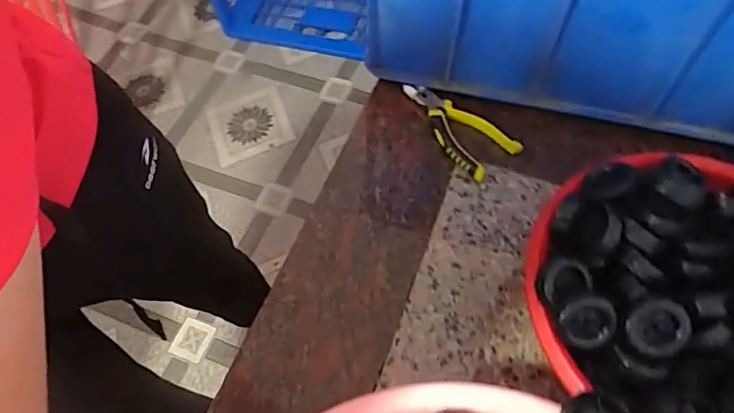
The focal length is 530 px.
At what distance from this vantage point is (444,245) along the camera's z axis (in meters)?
0.593

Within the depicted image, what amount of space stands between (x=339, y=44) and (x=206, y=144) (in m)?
0.520

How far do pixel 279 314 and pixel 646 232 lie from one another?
347mm

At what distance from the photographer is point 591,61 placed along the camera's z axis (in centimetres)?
60.6

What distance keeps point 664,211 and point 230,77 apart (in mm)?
1425

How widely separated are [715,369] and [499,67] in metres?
0.394

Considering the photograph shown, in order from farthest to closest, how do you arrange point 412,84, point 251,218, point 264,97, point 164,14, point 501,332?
point 164,14 → point 264,97 → point 251,218 → point 412,84 → point 501,332

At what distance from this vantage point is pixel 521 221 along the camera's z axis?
23.87 inches

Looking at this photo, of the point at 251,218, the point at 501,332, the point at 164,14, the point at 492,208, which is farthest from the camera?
the point at 164,14

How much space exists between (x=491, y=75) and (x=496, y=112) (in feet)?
0.150

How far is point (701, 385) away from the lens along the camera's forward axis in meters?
0.393

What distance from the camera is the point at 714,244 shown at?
413 mm

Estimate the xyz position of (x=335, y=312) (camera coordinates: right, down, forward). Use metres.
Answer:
(-0.032, 0.110, 0.548)

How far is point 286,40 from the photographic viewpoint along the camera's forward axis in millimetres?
1679

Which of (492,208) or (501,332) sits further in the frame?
(492,208)

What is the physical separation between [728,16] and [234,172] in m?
1.163

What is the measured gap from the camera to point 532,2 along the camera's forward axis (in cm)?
58.0

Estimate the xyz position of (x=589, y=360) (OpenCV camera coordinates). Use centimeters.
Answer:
(17.5, 12.2, 41.9)

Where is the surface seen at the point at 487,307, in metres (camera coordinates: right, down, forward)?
(0.125, 0.105, 0.551)

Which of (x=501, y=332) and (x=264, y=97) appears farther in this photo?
(x=264, y=97)

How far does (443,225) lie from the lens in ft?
1.979

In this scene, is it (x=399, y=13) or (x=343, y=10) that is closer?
(x=399, y=13)

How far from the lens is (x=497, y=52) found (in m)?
0.632
